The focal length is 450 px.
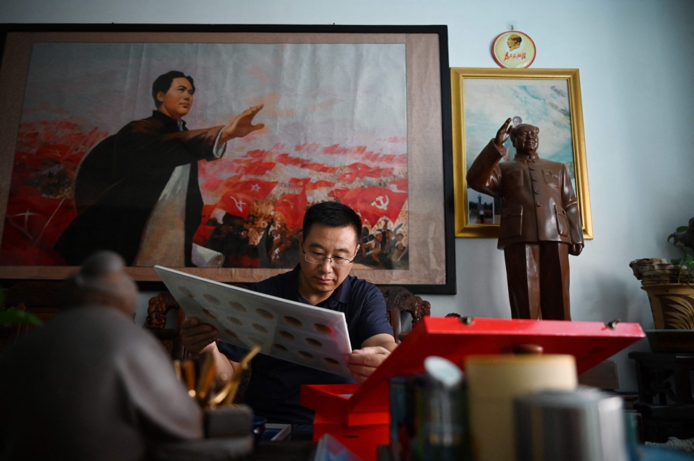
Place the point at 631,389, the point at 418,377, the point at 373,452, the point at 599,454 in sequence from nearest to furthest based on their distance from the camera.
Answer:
the point at 599,454 < the point at 418,377 < the point at 373,452 < the point at 631,389

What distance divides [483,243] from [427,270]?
0.96 ft

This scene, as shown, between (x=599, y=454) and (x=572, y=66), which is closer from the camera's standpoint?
(x=599, y=454)

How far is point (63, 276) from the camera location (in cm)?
199

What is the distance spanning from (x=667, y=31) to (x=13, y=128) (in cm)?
325

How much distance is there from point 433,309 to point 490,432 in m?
1.65

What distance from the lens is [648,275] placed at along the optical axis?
1785 mm

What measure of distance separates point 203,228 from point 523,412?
6.16 ft

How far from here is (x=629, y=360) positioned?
194 centimetres

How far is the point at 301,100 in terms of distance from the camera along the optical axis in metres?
2.18

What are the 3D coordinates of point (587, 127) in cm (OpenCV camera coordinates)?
(116, -50, 217)

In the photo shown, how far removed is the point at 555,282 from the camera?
1.73 m

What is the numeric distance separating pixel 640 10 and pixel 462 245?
154 centimetres

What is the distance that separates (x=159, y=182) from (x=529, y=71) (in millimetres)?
1854

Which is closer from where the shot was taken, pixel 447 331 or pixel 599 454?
pixel 599 454

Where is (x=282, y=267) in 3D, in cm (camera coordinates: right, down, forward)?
(-29, 16, 200)

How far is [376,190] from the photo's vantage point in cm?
207

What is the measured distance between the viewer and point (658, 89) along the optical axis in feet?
7.18

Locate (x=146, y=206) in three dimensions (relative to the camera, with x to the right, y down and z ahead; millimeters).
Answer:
(-927, -112, 2066)

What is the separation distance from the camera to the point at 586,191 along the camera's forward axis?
2070 millimetres

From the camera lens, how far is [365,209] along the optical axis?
2047mm

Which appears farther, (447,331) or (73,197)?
(73,197)

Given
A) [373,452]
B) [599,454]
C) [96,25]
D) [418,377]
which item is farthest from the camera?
[96,25]
